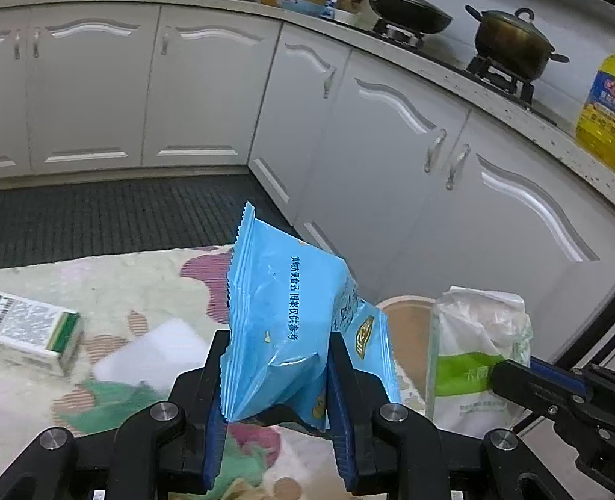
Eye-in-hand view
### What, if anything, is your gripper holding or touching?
It is holding a shiny blue packet between its black fingers.

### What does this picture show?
A black gripper has a blue snack bag between its fingers above a patterned cloth, in a kitchen with pale cabinets and pots on a stove.

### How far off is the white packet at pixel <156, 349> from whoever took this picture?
25.6 cm

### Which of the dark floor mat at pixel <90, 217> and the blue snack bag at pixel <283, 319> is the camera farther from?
the dark floor mat

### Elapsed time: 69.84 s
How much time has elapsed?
69.84 seconds have elapsed.

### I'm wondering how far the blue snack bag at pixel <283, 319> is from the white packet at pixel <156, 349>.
19.0 cm

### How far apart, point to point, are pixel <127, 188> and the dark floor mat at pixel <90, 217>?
23.6 cm

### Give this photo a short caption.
Robot handling a packet in a kitchen

